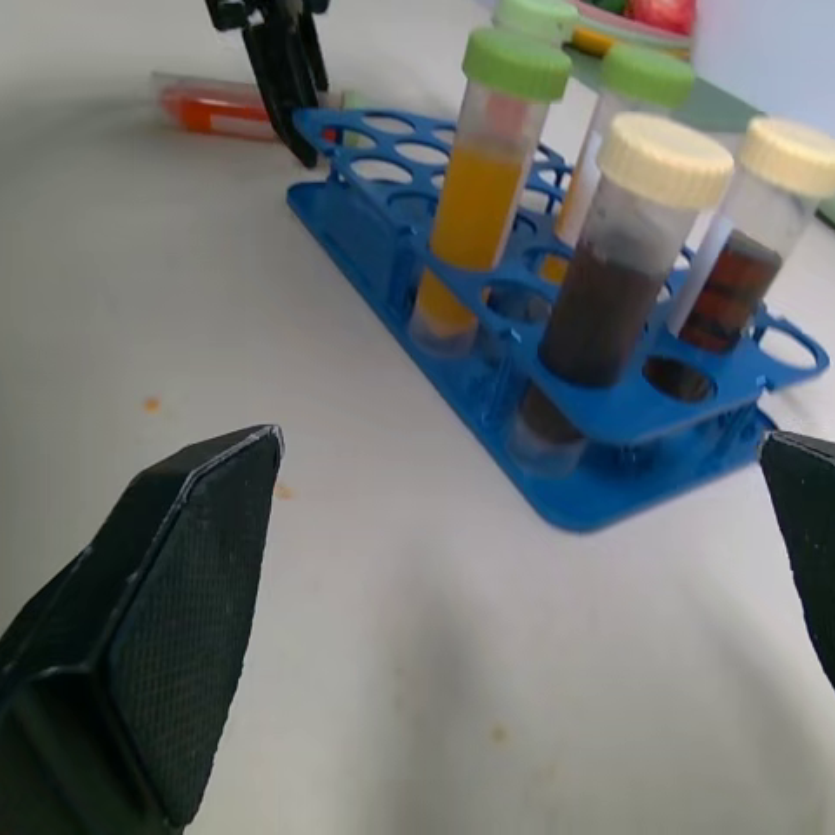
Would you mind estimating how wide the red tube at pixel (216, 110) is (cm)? ~3.0 centimetres
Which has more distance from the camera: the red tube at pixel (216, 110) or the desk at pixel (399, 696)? The red tube
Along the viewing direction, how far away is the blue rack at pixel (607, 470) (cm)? ~25.2 centimetres
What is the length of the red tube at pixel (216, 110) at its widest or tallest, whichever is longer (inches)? ~2.3 inches
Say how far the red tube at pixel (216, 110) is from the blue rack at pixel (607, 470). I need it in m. ~0.297 metres
